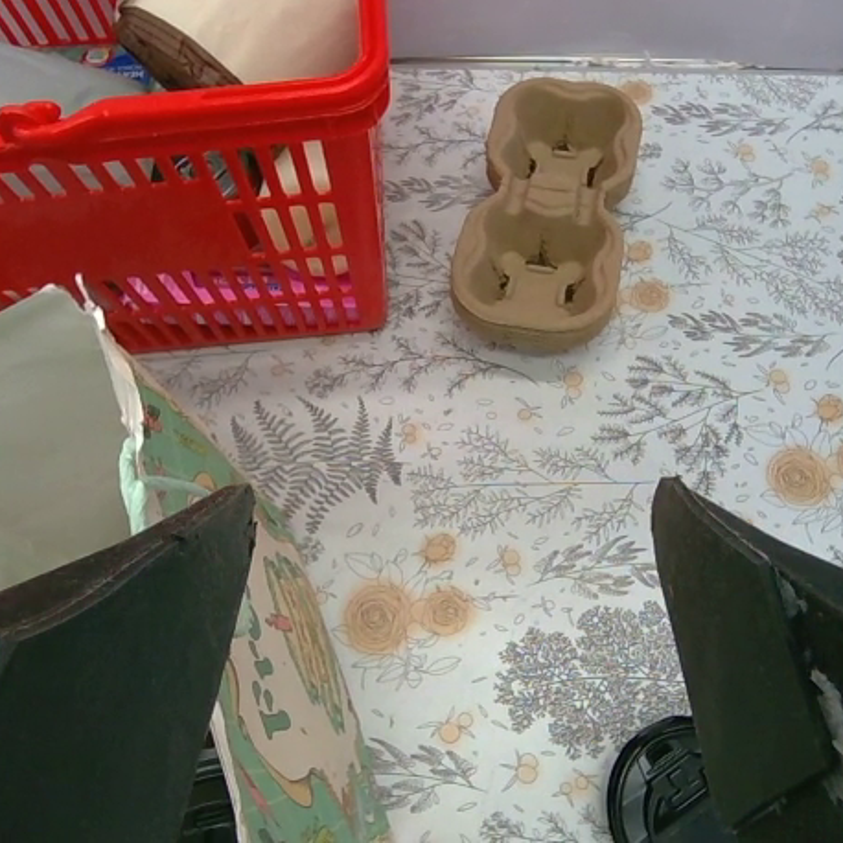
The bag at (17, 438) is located 0.210 meters from the end effector's fingertips.
